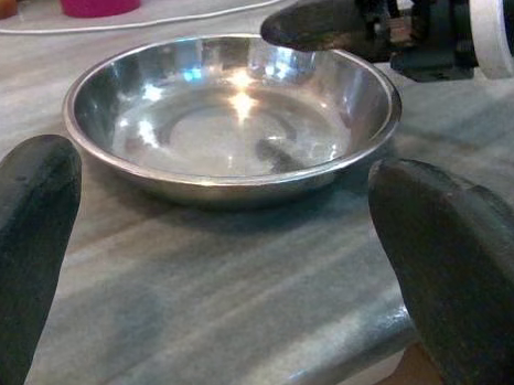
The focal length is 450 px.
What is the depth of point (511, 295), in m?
0.061
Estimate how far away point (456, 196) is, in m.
0.075
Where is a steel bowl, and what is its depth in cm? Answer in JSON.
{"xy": [234, 121], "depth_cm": 23.9}
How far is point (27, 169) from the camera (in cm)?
7.9
